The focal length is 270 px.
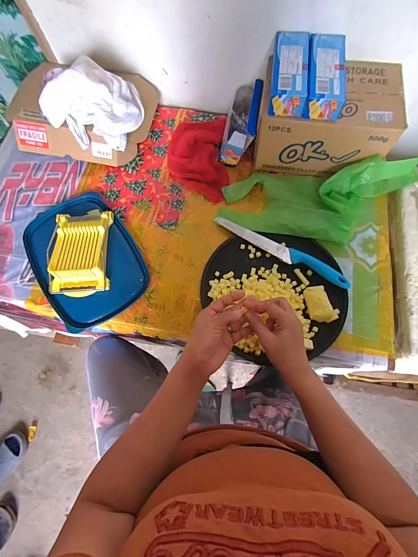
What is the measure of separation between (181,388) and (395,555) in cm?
26.2

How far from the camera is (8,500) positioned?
108.6 cm

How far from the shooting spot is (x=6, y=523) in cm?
104.6

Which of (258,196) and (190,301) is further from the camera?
(258,196)

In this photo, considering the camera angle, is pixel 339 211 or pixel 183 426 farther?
pixel 339 211

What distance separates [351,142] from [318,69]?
0.152m

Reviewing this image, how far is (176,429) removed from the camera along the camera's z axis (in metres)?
0.377

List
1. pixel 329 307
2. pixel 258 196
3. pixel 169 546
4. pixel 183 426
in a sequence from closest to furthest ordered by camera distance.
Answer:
pixel 169 546, pixel 183 426, pixel 329 307, pixel 258 196

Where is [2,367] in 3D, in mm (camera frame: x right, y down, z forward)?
(-959, 412, 1257)

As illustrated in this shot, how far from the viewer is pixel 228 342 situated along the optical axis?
1.447 feet

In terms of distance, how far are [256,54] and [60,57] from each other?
20.14 inches

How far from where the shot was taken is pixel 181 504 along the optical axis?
0.826 feet

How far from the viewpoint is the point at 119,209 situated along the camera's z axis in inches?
25.97

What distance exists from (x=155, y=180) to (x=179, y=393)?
51.9 cm

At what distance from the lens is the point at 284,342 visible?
401 millimetres

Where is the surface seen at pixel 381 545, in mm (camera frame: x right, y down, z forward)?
(139, 216, 219)

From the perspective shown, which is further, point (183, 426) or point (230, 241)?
point (230, 241)

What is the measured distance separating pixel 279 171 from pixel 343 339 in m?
0.421

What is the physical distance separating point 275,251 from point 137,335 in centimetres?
36.2

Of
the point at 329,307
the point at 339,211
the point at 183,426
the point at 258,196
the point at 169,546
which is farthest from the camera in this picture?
the point at 258,196

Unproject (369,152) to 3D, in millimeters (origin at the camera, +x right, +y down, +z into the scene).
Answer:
(341, -268, 574)

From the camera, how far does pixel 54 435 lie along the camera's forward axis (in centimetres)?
116.3

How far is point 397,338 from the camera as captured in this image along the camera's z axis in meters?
0.551
